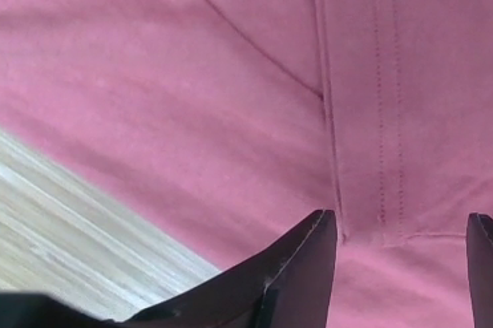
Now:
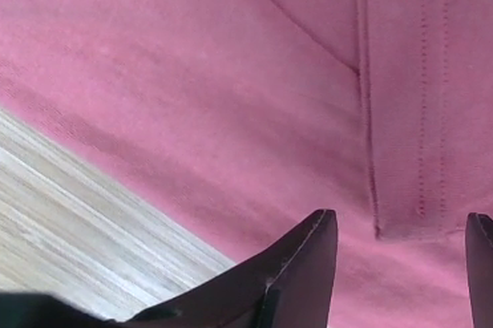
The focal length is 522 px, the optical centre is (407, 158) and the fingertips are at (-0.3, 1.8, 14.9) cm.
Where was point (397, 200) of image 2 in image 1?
[360, 209]
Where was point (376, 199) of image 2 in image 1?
[342, 209]
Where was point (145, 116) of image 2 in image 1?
[137, 139]
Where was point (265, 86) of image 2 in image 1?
[241, 111]
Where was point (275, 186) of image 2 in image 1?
[254, 200]
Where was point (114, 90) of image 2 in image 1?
[110, 118]
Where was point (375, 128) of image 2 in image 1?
[339, 144]
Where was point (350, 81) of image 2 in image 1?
[315, 105]
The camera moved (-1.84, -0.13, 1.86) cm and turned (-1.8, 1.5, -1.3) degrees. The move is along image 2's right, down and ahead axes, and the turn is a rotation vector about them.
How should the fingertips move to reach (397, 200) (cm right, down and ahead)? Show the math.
Same point in image 1: (360, 209)
Lens distortion: small
Without the rotation = (360, 209) rotated by (1.8, -1.5, 1.3) degrees = (345, 191)
Disparity in x = 345 - 397 = -52 px
Pixels from centre = 345 - 407 = -62 px
Depth = (focal length * move right - pixels from centre * move ahead) / disparity = (522 * (-1.84) - (-62) * 1.86) / (-52) = (-960.48 - (-115.32)) / (-52) = -845.16 / (-52) = 16.3 cm
Right of the camera = (x - centre x) * depth / focal length = (397 - 407) * 16.3 / 522 = -0.3 cm
Down from the camera = (y - centre y) * depth / focal length = (200 - 158) * 16.3 / 522 = 1.3 cm
Offset = (right, down, depth) - fingertips = (-0.3, 1.3, 16.3) - (-0.3, 1.8, 14.9) = (0.0, -0.5, 1.4) cm
Between the fingers? maybe
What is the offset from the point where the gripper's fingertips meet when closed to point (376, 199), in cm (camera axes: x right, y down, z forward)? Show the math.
Same point in image 1: (342, 209)
Lens distortion: small
Without the rotation = (342, 209) rotated by (1.8, -1.5, 1.3) degrees = (327, 191)
Disparity in x = 327 - 376 = -49 px
Pixels from centre = 327 - 407 = -80 px
Depth = (focal length * move right - pixels from centre * move ahead) / disparity = (522 * (-1.84) - (-80) * 1.86) / (-49) = (-960.48 - (-148.8)) / (-49) = -811.68 / (-49) = 16.6 cm
Right of the camera = (x - centre x) * depth / focal length = (376 - 407) * 16.6 / 522 = -1.0 cm
Down from the camera = (y - centre y) * depth / focal length = (199 - 158) * 16.6 / 522 = 1.3 cm
Offset = (right, down, depth) - fingertips = (-1.0, 1.3, 16.6) - (-0.3, 1.8, 14.9) = (-0.7, -0.5, 1.7) cm
Between the fingers? maybe
